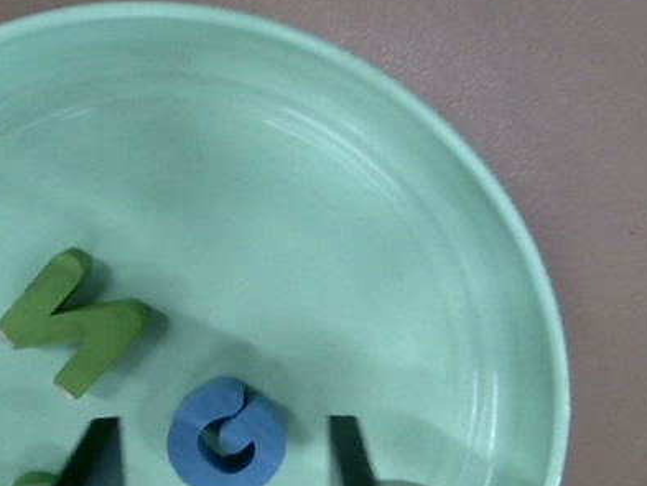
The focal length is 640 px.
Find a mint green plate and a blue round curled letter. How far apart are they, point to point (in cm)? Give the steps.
Mint green plate: at (330, 254), depth ≈ 16.7 cm
Blue round curled letter: at (226, 439), depth ≈ 16.9 cm
Difference in the image plane ≈ 5.6 cm
Depth difference = 16.9 - 16.7 = 0.2 cm
Total distance = √(difference in the image plane² + depth difference²) = √(5.6² + 0.2²) = 5.6 cm
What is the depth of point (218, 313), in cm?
17.1
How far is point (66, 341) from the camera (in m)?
0.16
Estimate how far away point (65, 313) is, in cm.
16.3
